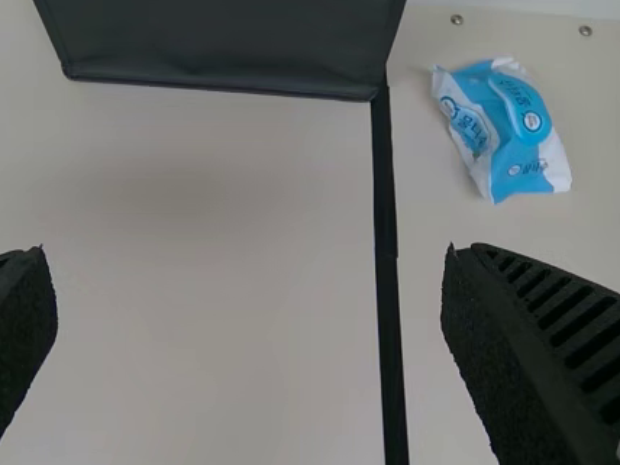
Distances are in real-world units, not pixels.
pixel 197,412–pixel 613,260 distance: 0.369 m
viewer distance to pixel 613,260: 0.496 m
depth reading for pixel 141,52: 0.490 m
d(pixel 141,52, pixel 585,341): 0.481 m
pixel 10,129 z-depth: 0.484 m
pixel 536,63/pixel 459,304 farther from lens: pixel 536,63
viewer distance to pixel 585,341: 0.082 m
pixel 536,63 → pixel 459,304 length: 0.547 m
